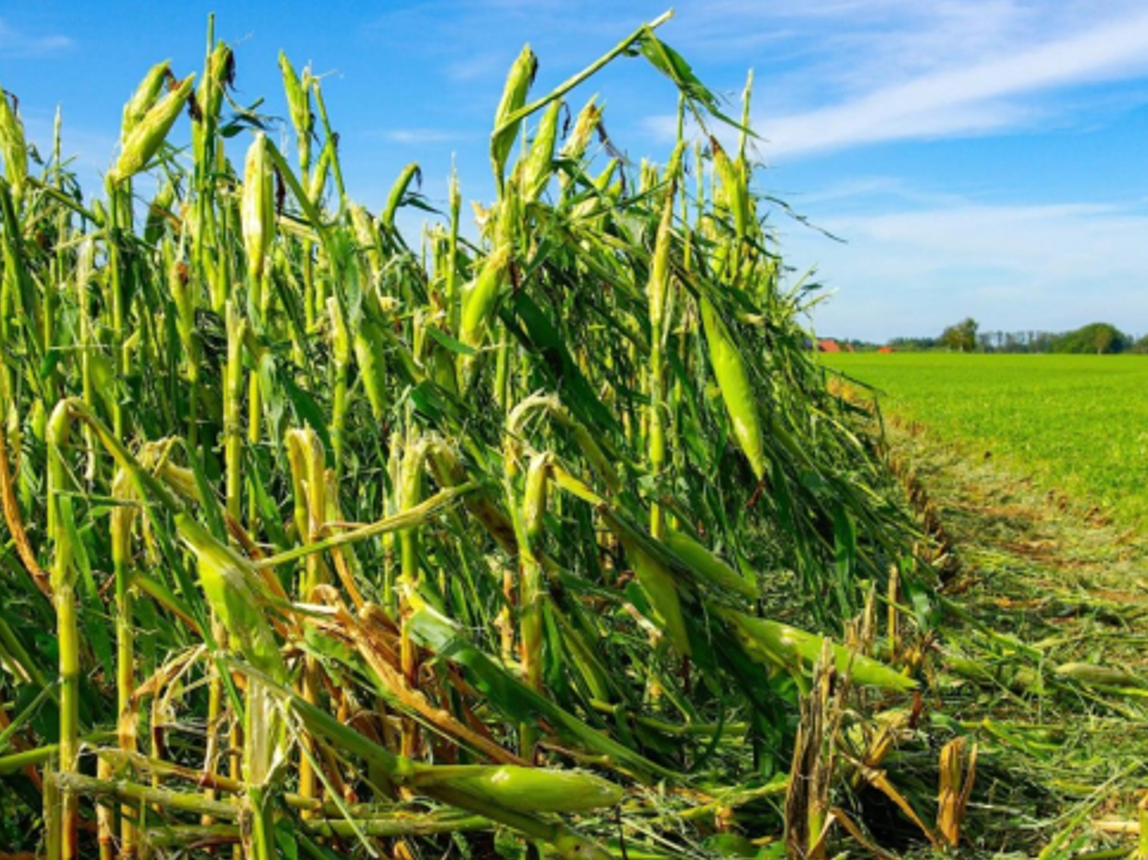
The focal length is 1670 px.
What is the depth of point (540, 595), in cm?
236.8
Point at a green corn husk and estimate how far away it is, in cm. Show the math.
Location: (524, 787)
Endpoints: (412, 778), (623, 797)
Span in the image = √((623 − 412)² + (797 − 778)²) = 212 px
Physical span ≈ 25.0 cm
Depth = focal length × physical span ÷ span in the image = 1670 × 25.0 ÷ 212 = 196.9 cm
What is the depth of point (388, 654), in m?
2.178
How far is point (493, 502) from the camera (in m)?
2.390
